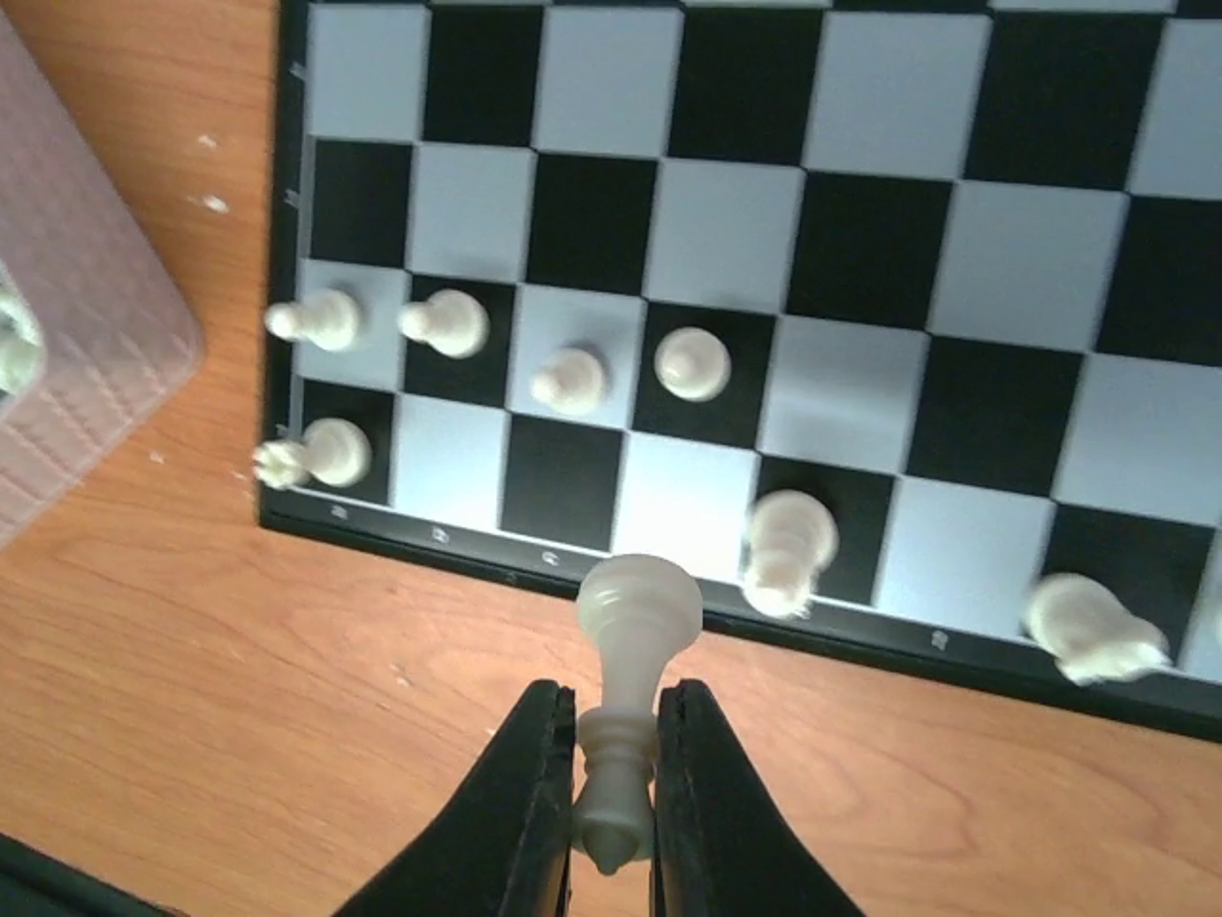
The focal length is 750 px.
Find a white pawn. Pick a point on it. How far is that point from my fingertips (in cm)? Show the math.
Where the fingertips would meet: pixel (621, 709), depth: about 9.6 cm
White pawn: pixel (638, 602), depth: about 10.6 cm
Ahead = object depth - fingertip depth = 10.6 - 9.6 = 1.0 cm
Right of the fingertips: about 0.3 cm
Down from the fingertips: about -1.2 cm
Distance = sqrt(ahead^2 + right^2 + down^2) = sqrt(1.0^2 + 0.3^2 + (-1.2)^2) = 1.6 cm
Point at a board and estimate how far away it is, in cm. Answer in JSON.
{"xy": [936, 218], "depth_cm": 15.6}
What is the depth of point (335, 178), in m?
0.194
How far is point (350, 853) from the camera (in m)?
0.248
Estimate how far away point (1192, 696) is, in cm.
15.7
